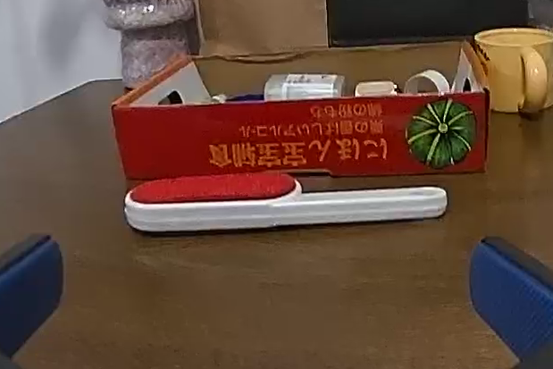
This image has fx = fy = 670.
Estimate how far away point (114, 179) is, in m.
0.617
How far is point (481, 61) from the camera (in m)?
0.702
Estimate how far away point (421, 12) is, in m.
0.824
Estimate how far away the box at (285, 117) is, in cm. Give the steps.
Physical size ≈ 32.6 cm
Opposite edges: (114, 129), (487, 104)
Apparent size = √((487 − 114)² + (129 − 104)²) = 374 px
Distance from the camera = focal length × physical size ÷ apparent size = 670 × 32.6 ÷ 374 = 58.4 cm
